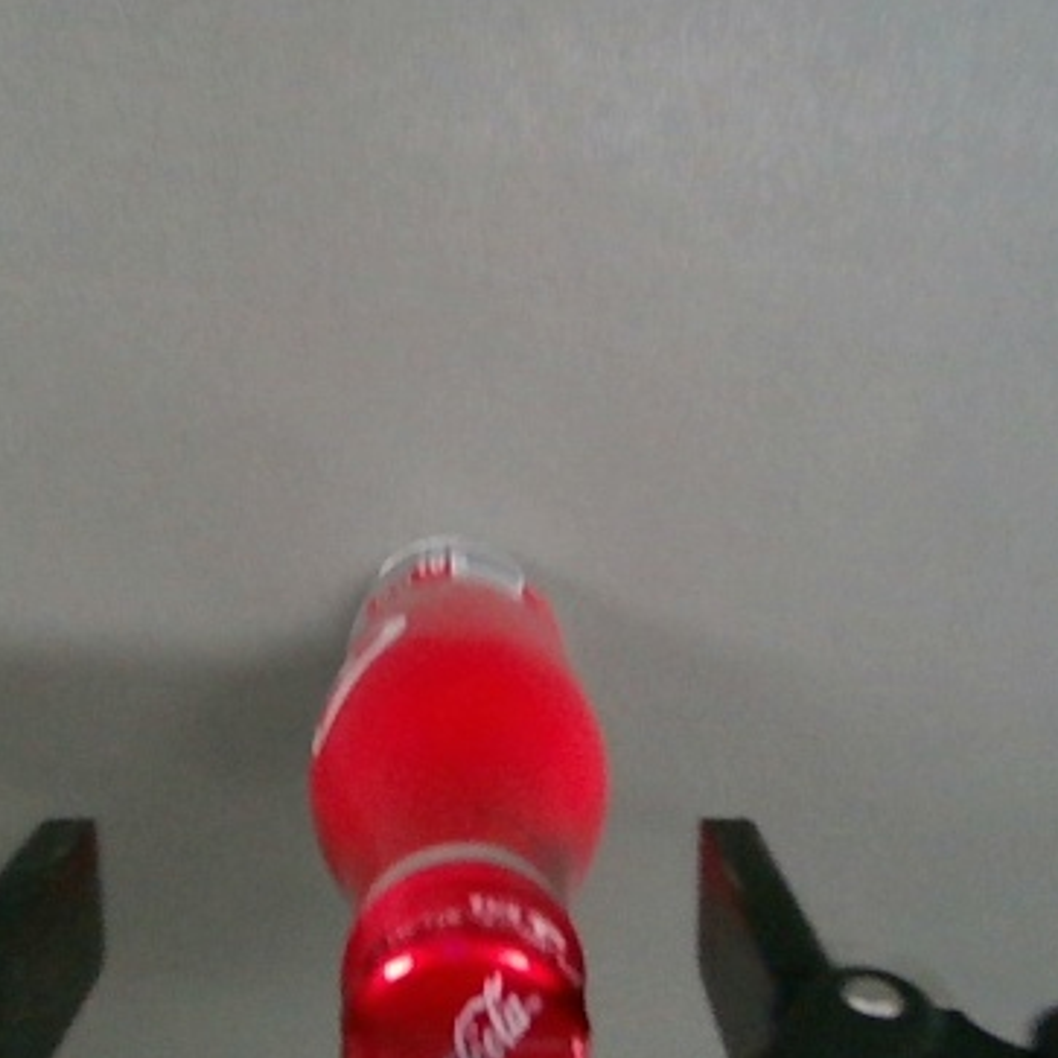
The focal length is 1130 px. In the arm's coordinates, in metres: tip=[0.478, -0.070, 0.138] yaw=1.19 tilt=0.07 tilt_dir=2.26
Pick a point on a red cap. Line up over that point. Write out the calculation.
Red cap: at (464, 1039)
Where the gripper would land: (385, 847)
Gap right in the image ≈ 0.009 m
Gap up in the image ≈ -0.003 m
Image right, in the arm's axes = (cos(yaw), sin(yaw)) = (cos(1.19), sin(1.19)) = (0.372, 0.928)
Image up, in the arm's axes = (-sin(yaw), cos(yaw)) = (-0.928, 0.372)
Move = gap right × image right + gap up × image up = 0.009 × (0.372, 0.928) + (-0.003) × (-0.928, 0.372) = (0.006, 0.007) m
Target = tip + move = (0.478, -0.070) + (0.006, 0.007) = (0.484, -0.063) m
Distance to move = √(0.006² + 0.007²) = 0.009 m
Lined up before moving (within 0.02 m)? 0.009 < 0.02, so yes
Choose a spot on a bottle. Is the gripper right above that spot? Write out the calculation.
Bottle: at (459, 765)
Where the gripper would land: (385, 847)
Gap right in the image ≈ 0.010 m
Gap up in the image ≈ 0.009 m
Image right, in the arm's axes = (cos(yaw), sin(yaw)) = (cos(1.19), sin(1.19)) = (0.372, 0.928)
Image up, in the arm's axes = (-sin(yaw), cos(yaw)) = (-0.928, 0.372)
Move = gap right × image right + gap up × image up = 0.010 × (0.372, 0.928) + 0.009 × (-0.928, 0.372) = (-0.005, 0.013) m
Target = tip + move = (0.478, -0.070) + (-0.005, 0.013) = (0.473, -0.057) m
Distance to move = √((-0.005)² + 0.013²) = 0.014 m
Lined up (within 0.02 m)? 0.014 < 0.02, so yes
